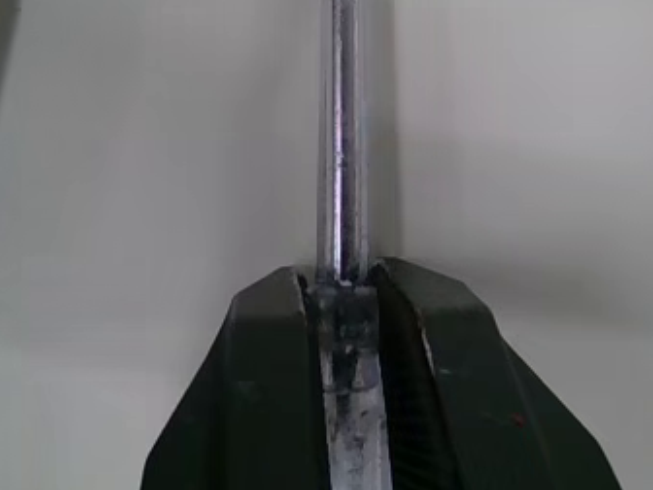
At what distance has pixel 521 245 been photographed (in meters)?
0.101

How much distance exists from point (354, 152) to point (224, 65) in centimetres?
2.1

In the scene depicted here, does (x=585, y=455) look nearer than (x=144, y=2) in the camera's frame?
Yes

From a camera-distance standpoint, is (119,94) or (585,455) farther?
(119,94)

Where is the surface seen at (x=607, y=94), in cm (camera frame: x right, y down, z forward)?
(3.5, -1.9, 9.8)

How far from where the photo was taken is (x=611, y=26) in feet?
0.319

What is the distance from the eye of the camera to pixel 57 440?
106mm

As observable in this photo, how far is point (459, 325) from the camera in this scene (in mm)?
80

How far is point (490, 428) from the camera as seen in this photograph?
0.067m

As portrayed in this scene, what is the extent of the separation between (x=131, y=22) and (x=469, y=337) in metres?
0.060

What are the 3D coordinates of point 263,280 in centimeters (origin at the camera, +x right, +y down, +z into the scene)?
(-0.8, 0.5, 10.0)

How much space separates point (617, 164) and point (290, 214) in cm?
4.2

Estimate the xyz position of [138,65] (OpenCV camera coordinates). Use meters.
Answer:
(-0.025, -0.024, 0.100)

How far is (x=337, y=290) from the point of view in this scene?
9.6cm

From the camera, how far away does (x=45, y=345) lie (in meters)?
0.105

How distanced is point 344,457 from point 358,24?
0.056 metres

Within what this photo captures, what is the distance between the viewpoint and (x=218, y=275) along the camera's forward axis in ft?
0.339

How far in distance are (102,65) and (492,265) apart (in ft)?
0.192

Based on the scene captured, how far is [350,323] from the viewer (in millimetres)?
95

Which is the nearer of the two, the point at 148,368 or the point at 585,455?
the point at 585,455

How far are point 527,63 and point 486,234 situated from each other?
0.022 m
